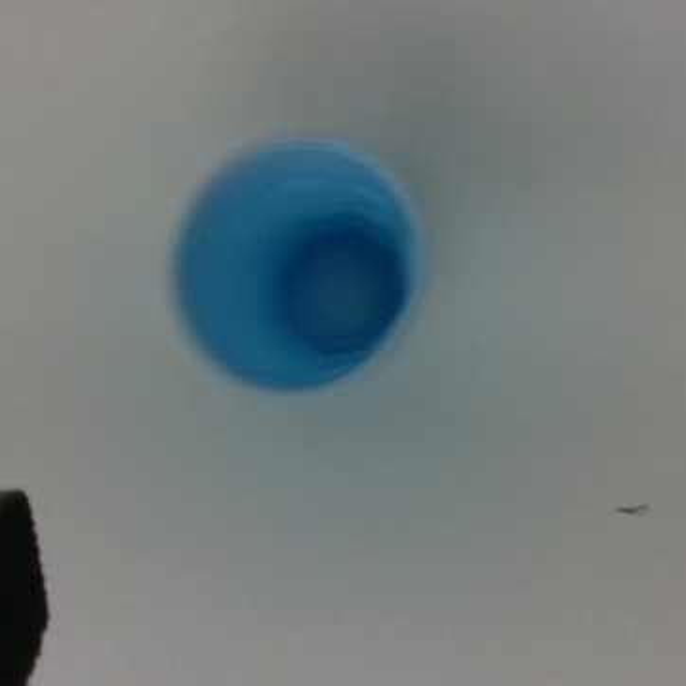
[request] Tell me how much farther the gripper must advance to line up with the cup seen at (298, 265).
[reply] About 0.188 m along the axis.
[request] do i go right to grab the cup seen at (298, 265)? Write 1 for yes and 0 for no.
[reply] 0
